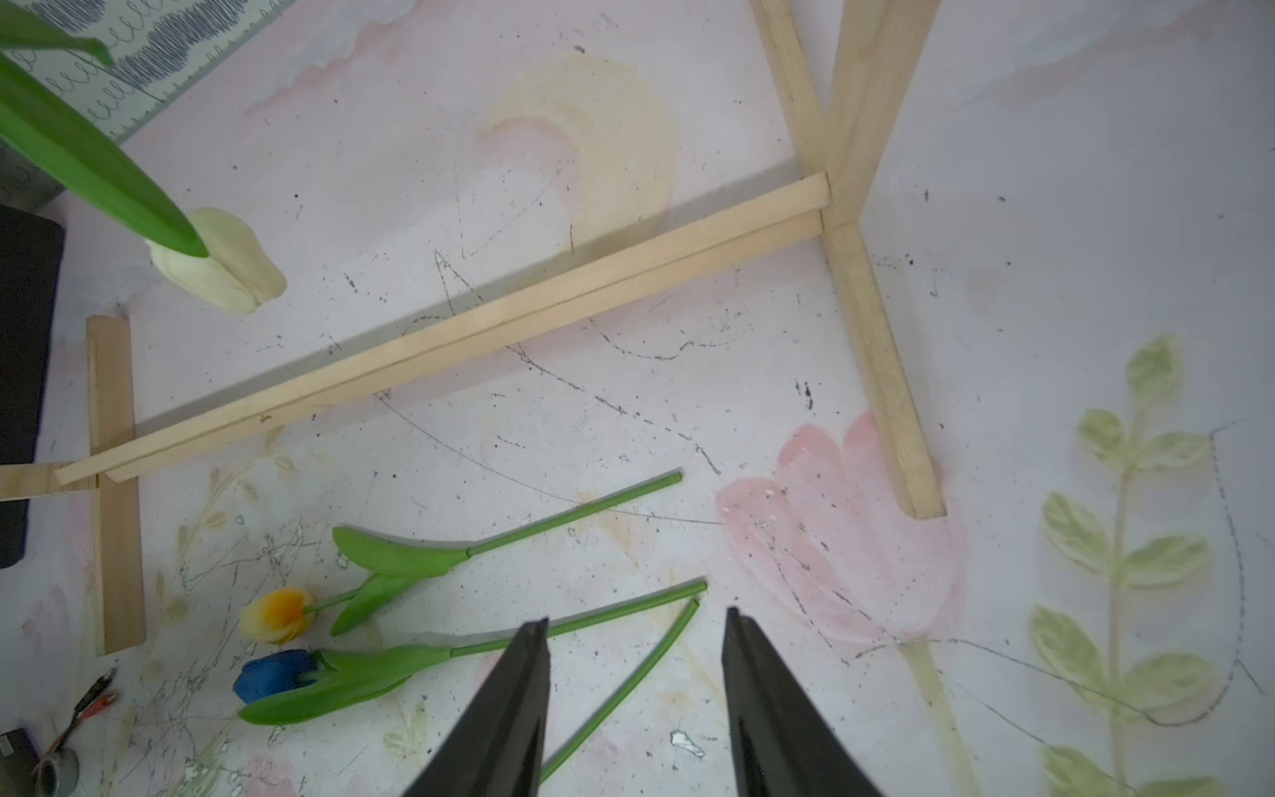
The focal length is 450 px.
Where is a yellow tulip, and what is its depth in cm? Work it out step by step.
Location: (272, 618)
Edges: (267, 594), (290, 640)
Size in pixels = √((290 - 267)² + (640 - 594)²) = 51 px
True size ≈ 3.2 cm
Depth = focal length · true size / size in pixels = 450 · 3.2 / 51 = 28.2 cm
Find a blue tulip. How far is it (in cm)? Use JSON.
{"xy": [276, 673], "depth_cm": 28.2}
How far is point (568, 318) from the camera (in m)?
0.252
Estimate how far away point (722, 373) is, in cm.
23.8
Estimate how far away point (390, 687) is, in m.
0.272
